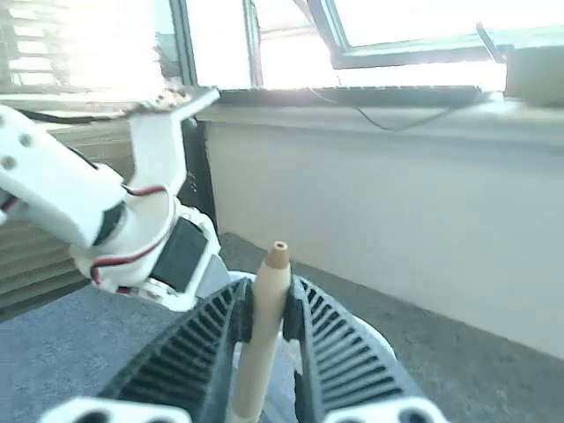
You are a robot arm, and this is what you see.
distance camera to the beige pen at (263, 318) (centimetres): 12
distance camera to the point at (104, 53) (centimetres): 68
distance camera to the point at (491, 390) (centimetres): 41
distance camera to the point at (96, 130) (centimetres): 69
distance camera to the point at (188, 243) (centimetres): 19
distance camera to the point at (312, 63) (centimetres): 122
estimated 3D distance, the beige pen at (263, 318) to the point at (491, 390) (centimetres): 39
